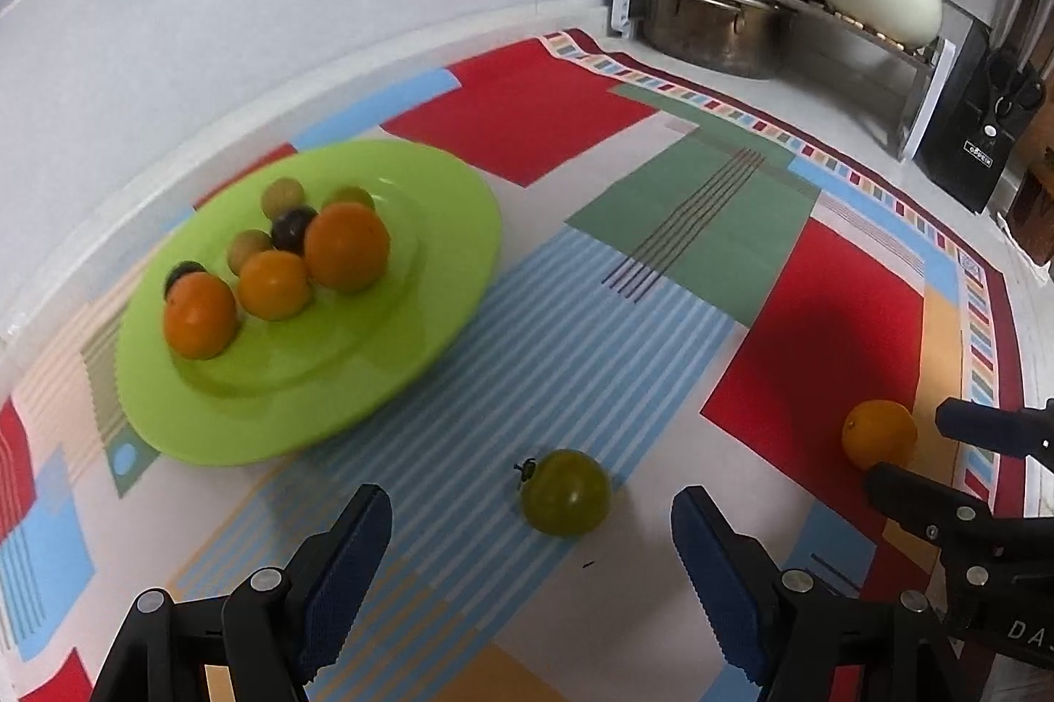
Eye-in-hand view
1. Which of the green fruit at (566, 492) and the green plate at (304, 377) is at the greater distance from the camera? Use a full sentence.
As for the green fruit at (566, 492) and the green plate at (304, 377), the farther away is the green plate.
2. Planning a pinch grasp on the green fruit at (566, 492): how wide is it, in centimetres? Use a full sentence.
The width across the green fruit at (566, 492) works out to 2.7 cm.
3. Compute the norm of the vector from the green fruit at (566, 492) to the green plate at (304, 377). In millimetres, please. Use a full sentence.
The vector from the green fruit at (566, 492) to the green plate at (304, 377) has a length of 114 mm.
